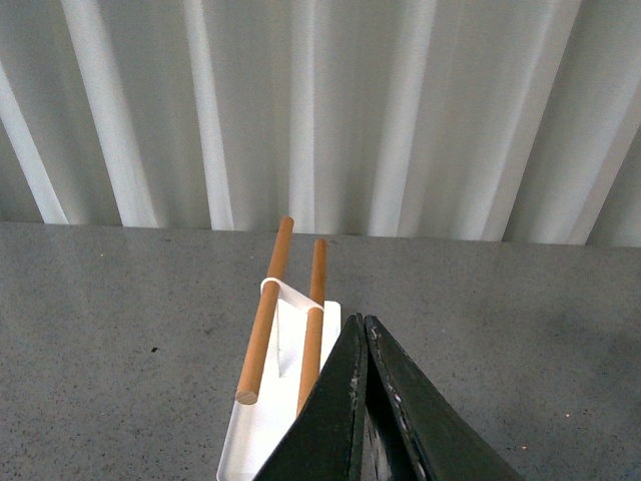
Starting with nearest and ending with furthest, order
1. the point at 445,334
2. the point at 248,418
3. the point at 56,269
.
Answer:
the point at 248,418
the point at 445,334
the point at 56,269

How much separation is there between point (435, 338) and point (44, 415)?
422mm

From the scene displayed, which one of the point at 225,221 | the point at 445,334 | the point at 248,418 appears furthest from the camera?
the point at 225,221

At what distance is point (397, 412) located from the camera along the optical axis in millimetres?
67

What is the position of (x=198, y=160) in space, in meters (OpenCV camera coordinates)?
(-0.197, -0.139, 0.647)

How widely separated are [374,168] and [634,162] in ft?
1.372

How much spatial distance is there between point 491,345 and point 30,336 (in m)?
0.548

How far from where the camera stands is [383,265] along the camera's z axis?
62.7cm

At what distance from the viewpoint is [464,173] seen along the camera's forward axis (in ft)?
2.161

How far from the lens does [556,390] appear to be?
16.95 inches

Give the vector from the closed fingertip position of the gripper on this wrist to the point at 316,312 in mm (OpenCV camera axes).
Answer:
(-12, 39, 265)

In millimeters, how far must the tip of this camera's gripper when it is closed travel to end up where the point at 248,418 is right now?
323

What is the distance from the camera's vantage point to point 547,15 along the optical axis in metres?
0.505

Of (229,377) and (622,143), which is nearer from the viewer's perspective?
(229,377)

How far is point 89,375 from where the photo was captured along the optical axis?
1.373 feet

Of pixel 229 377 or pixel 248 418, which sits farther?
pixel 229 377

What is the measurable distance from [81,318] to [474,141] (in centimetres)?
61.0

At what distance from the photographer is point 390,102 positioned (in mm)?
578

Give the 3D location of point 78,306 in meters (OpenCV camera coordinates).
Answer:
(-0.311, 0.077, 0.510)

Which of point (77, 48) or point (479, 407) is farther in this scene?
point (77, 48)

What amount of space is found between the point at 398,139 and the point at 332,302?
0.261m

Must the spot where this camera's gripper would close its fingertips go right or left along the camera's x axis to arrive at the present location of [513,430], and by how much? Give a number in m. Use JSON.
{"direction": "right", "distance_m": 0.180}

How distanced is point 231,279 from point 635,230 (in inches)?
27.34

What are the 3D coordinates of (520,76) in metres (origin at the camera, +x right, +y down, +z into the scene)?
(0.278, -0.236, 0.551)

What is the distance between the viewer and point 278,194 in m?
0.693

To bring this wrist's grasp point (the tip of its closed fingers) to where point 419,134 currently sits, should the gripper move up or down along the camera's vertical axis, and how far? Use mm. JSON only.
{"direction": "up", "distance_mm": 186}

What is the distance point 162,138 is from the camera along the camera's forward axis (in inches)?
24.85
